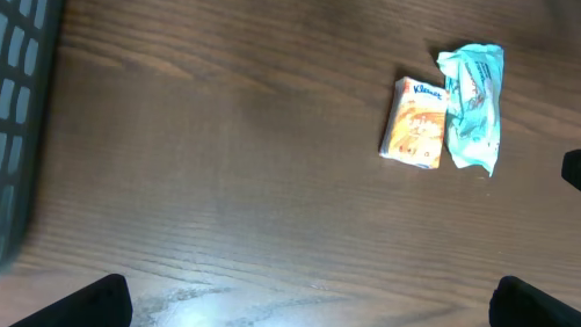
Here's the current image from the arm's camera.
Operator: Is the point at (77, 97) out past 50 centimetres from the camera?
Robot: no
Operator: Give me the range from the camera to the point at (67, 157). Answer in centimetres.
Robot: 33.4 centimetres from the camera.
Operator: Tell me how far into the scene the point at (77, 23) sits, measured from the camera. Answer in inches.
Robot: Estimated at 13.4 inches.
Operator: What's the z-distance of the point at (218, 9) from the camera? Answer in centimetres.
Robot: 35.3 centimetres.
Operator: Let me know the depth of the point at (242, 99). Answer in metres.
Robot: 0.350 metres or so.
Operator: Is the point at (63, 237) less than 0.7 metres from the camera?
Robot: yes
